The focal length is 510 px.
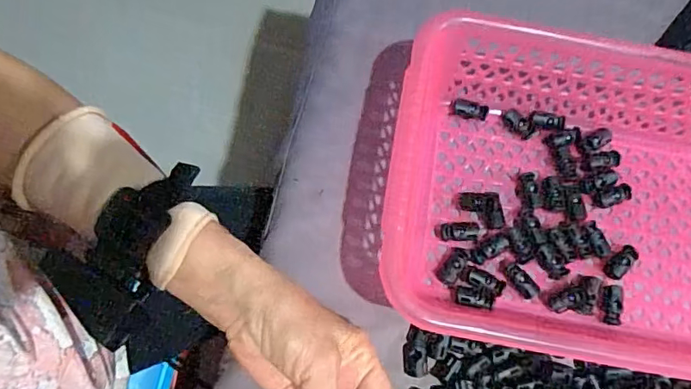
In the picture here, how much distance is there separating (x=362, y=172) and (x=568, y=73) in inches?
6.56

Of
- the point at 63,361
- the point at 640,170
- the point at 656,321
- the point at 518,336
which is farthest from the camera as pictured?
the point at 640,170

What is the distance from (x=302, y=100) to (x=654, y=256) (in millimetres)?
294

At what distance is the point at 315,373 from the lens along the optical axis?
277 millimetres

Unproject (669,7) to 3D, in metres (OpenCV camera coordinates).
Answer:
(0.292, -0.169, 0.462)

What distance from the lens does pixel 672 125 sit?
1.304ft

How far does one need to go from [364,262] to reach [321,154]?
90 millimetres

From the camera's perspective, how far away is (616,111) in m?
0.396

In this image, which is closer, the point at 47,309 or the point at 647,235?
the point at 47,309

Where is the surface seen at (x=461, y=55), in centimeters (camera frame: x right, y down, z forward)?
(8.5, -10.2, 37.3)

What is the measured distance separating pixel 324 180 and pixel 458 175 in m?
0.103

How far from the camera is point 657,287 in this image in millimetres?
373

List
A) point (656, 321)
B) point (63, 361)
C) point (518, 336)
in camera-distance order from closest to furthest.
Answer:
point (518, 336), point (63, 361), point (656, 321)

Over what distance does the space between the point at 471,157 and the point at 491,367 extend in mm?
155

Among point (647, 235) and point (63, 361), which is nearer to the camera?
point (63, 361)

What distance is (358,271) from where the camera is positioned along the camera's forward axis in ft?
1.185

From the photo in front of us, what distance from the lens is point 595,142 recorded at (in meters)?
0.400

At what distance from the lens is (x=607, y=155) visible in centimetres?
39.6

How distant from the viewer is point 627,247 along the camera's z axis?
0.375 m

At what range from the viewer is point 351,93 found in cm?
41.4

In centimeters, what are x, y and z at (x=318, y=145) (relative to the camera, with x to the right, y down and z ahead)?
(-2.1, -3.8, 39.6)

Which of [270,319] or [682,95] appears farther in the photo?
[682,95]

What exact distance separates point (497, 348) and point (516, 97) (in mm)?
193
